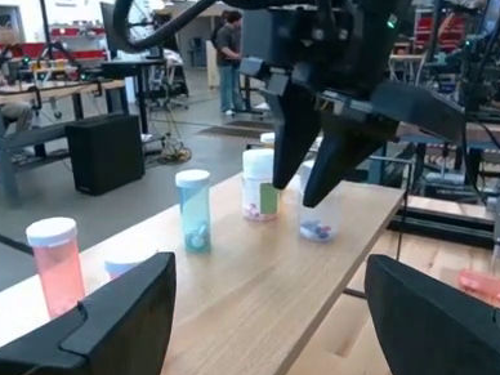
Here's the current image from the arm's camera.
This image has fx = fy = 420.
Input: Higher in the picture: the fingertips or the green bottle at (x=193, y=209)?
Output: In the picture, the green bottle at (x=193, y=209) appears higher than the fingertips.
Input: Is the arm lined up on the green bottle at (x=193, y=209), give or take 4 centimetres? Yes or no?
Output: no
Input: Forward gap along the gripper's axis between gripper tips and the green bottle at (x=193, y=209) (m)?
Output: Close to 0.208 metres.
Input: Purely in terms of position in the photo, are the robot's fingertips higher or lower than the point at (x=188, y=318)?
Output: The robot's fingertips are higher in the photo.
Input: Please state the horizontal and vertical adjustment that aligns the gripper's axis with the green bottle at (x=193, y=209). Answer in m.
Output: Go 0.048 metres left and 0.061 metres down.
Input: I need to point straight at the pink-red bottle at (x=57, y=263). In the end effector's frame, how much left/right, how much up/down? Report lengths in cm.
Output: Shift 11.6 centimetres left and 5.9 centimetres down.
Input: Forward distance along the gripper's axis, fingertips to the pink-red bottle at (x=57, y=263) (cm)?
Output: Looks like 11.5 centimetres.
